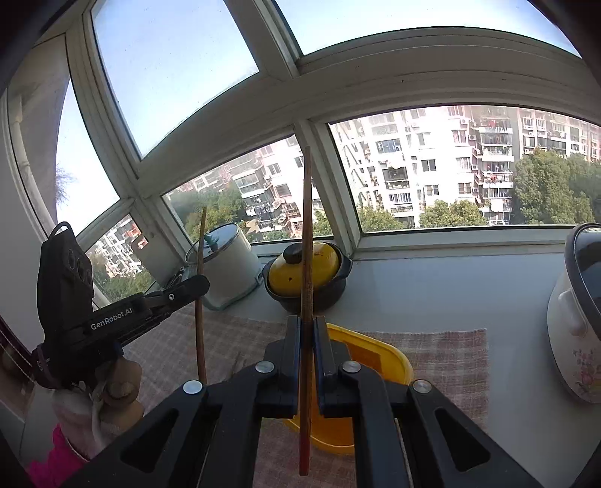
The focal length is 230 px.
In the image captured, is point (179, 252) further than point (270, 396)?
Yes

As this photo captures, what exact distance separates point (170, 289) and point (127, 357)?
67.5 centimetres

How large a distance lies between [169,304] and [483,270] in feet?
1.700

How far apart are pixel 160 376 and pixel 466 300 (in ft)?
2.292

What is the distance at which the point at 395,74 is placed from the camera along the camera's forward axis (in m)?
0.248

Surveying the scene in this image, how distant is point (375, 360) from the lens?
0.231 metres

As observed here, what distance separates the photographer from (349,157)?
44.4 cm

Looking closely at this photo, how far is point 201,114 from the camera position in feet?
1.380

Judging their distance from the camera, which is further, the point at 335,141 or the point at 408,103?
the point at 335,141

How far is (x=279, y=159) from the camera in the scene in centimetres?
50.8

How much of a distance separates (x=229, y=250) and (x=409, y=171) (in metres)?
0.437

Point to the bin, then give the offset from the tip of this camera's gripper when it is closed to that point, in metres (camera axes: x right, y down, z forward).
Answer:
(379, 357), offset (0.081, 0.066, 0.093)

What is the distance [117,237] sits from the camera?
0.685 meters

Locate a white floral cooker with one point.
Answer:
(579, 315)

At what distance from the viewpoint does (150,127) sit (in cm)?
51.5

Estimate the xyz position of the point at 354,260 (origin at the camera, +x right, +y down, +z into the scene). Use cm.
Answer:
(12.4, -0.1, 54.4)

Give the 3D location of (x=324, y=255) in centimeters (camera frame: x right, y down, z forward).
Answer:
(4.1, -1.0, 44.0)

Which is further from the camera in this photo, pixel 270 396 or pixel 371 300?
pixel 371 300

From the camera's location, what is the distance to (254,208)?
2.124 ft
